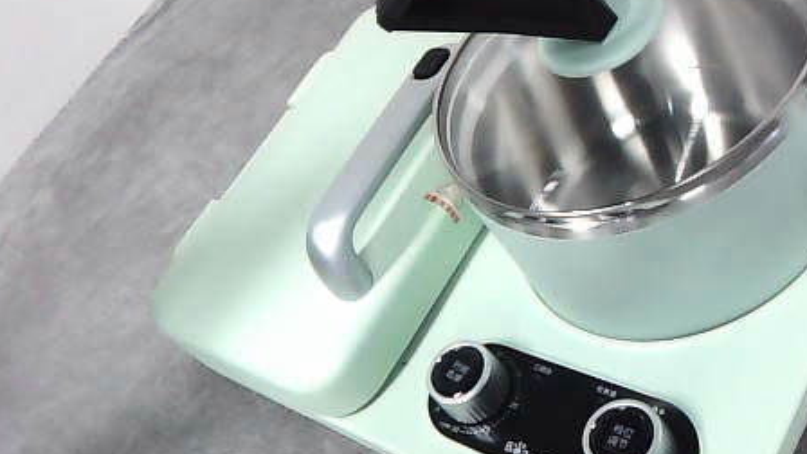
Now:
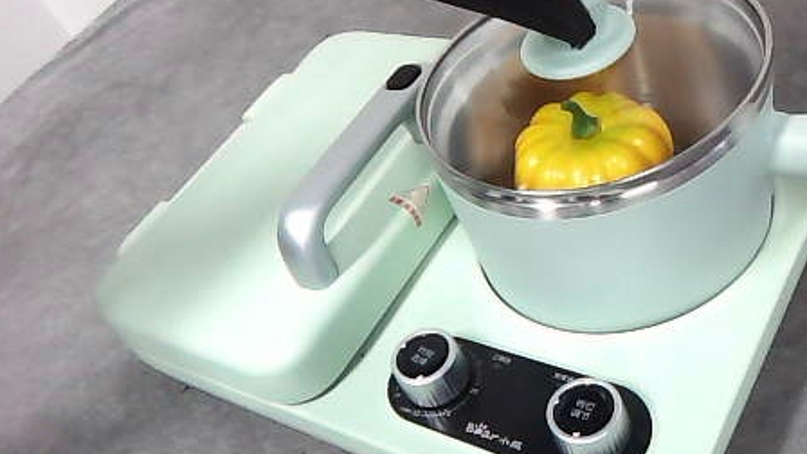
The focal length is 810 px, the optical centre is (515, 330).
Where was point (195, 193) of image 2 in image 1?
[240, 192]
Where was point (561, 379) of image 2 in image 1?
[603, 393]
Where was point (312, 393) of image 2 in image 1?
[355, 406]
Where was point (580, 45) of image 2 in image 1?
[601, 38]
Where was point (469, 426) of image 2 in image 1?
[507, 445]
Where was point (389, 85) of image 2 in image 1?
[417, 73]
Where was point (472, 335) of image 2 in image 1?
[513, 342]
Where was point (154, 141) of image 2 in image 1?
[218, 121]
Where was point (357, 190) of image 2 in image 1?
[388, 191]
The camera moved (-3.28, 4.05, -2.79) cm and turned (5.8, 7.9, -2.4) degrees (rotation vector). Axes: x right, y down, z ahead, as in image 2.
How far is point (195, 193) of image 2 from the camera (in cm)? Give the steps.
Same point in image 1: (240, 192)
Lens distortion: small
With the camera's turn undone = (240, 192) rotated by (-5.8, -7.9, 2.4) degrees = (118, 256)
Parallax in x = 118 - 195 = -77 px
Pixels from centre = 118 - 515 = -397 px
Depth = (focal length * move right - pixels from centre * move ahead) / parallax = (810 * (-3.28) - (-397) * (-2.79)) / (-77) = (-2656.8 - 1107.63) / (-77) = -3764.43 / (-77) = 48.9 cm
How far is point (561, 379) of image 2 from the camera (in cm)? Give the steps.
Same point in image 1: (603, 393)
Lens distortion: small
With the camera's turn undone = (603, 393) rotated by (-5.8, -7.9, 2.4) degrees = (487, 477)
Parallax in y = 477 - 379 = 98 px
Pixels from centre = 477 - 330 = 147 px
Depth = (focal length * move down - pixels from centre * move ahead) / parallax = (810 * 4.05 - 147 * (-2.79)) / 98 = (3280.5 - (-410.13)) / 98 = 3690.63 / 98 = 37.7 cm
